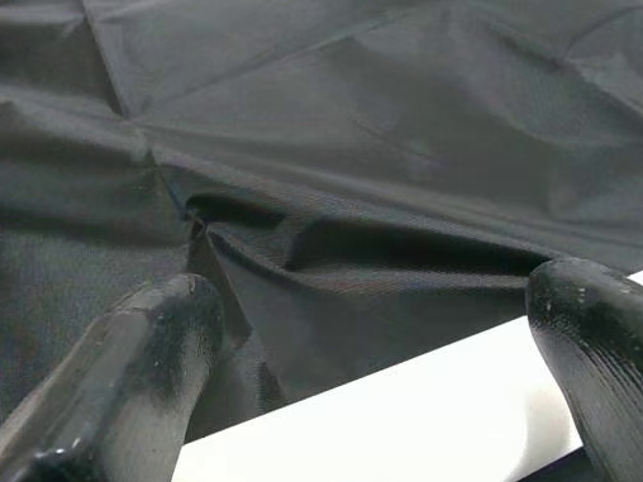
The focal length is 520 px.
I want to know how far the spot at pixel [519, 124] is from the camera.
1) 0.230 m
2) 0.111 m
1
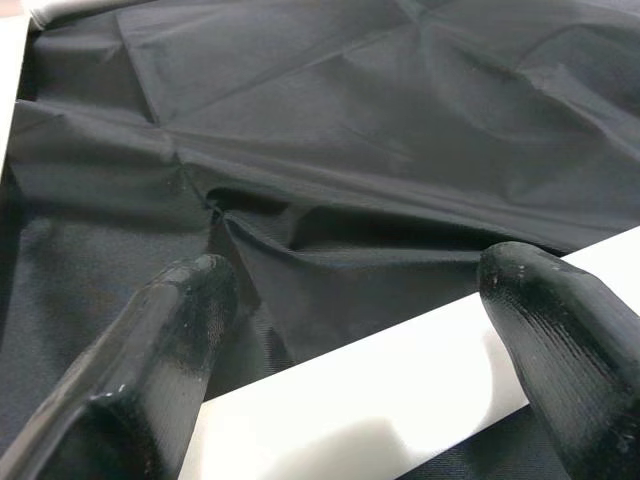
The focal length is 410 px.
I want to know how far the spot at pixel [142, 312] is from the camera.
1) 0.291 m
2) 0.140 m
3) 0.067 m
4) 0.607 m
3
